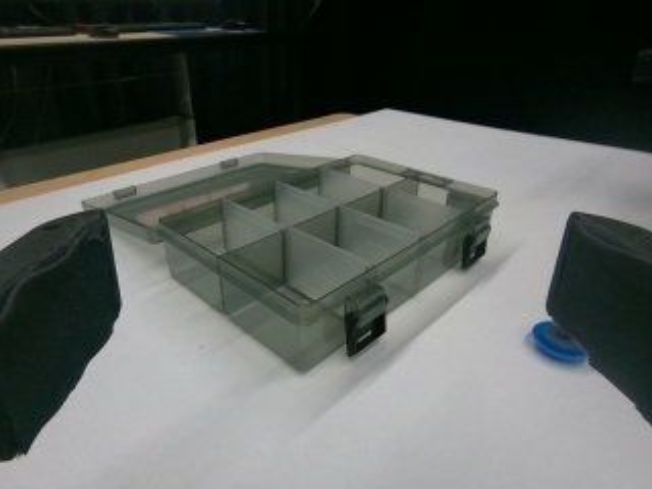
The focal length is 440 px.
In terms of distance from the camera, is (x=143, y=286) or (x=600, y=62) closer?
(x=143, y=286)

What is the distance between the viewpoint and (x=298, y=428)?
18.5 centimetres

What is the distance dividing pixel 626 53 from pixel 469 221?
2.373 feet

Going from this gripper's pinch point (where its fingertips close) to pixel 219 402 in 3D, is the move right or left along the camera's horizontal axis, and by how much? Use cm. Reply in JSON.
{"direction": "left", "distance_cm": 4.7}

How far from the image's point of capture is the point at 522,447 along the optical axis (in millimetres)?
181

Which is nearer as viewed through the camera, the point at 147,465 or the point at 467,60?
the point at 147,465

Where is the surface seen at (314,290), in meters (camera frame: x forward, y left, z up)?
(0.261, 0.007, -0.027)

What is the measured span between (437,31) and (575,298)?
1.171 m

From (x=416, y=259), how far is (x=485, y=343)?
0.057 metres

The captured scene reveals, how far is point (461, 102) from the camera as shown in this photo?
108.6 cm

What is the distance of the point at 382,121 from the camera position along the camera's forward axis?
2.297 feet

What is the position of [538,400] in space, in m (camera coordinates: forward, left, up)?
(0.204, -0.096, -0.070)

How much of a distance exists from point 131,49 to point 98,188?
2.937 ft

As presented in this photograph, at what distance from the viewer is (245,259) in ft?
0.805

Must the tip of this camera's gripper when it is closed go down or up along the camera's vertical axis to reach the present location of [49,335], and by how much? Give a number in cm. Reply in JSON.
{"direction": "down", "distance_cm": 1.9}

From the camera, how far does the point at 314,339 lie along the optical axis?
0.209 metres

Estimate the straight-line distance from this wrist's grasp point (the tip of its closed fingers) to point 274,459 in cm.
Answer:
11.0

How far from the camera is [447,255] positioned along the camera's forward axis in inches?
11.32

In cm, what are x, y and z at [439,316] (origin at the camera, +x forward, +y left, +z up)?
(25.8, -6.5, -4.2)

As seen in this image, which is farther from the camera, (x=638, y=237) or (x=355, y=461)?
(x=355, y=461)

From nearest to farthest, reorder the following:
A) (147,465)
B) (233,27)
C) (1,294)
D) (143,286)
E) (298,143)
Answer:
(1,294) → (147,465) → (143,286) → (298,143) → (233,27)

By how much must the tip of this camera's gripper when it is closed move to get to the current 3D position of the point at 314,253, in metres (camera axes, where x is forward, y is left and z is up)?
(0.143, 0.005, -0.010)

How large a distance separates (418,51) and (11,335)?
1.250 metres

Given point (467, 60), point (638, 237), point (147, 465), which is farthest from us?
point (467, 60)

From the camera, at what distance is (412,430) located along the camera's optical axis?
186mm

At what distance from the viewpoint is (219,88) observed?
232.8 centimetres

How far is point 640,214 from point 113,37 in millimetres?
1367
